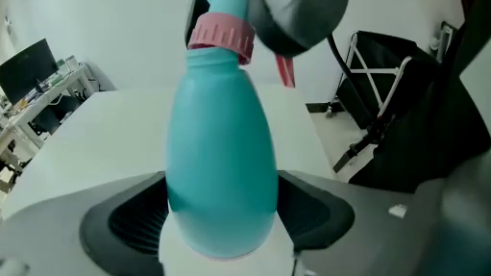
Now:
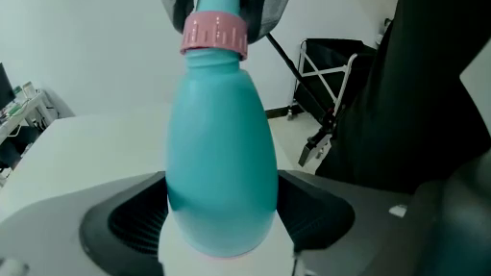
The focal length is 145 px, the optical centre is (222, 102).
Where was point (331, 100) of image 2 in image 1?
[376, 104]
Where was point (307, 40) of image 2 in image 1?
[359, 33]
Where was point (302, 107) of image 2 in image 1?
[343, 105]
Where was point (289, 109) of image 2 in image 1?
[329, 105]
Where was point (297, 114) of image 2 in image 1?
[336, 113]
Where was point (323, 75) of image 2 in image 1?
[372, 74]
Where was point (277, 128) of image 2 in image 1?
[313, 123]
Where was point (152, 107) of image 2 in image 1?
hidden
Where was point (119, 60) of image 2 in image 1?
[161, 38]
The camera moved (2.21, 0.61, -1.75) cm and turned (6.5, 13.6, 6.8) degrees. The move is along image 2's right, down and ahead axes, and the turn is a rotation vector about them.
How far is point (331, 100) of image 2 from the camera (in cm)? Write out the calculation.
Match in image 1: (376, 104)
Lens distortion: too large to triangulate
Estimated depth ~ 86.9 cm
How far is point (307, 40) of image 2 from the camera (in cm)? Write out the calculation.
Match in image 1: (359, 33)
Lens distortion: too large to triangulate
Estimated depth ~ 100.7 cm
